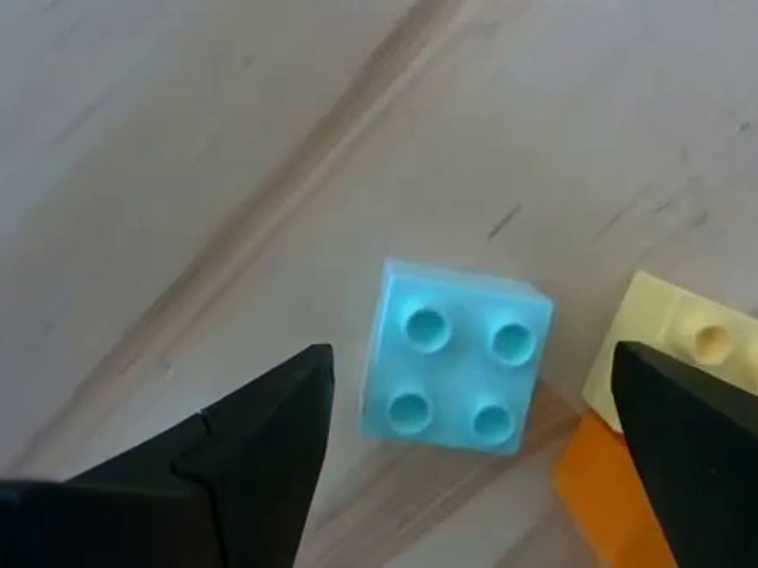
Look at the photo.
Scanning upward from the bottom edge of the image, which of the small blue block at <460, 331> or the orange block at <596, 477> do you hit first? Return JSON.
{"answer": "the orange block"}
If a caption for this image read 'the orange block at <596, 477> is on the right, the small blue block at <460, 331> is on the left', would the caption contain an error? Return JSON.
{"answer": "no"}
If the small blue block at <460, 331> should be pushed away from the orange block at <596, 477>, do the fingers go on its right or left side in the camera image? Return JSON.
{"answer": "right"}
